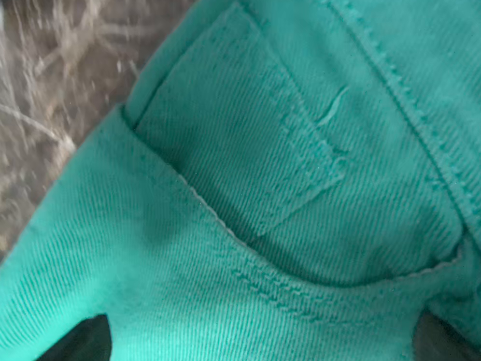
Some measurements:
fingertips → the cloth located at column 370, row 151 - 2 inches
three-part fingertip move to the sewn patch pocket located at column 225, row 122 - left 0 inches, up 2 inches, forward 1 inch
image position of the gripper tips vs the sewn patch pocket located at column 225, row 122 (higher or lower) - lower
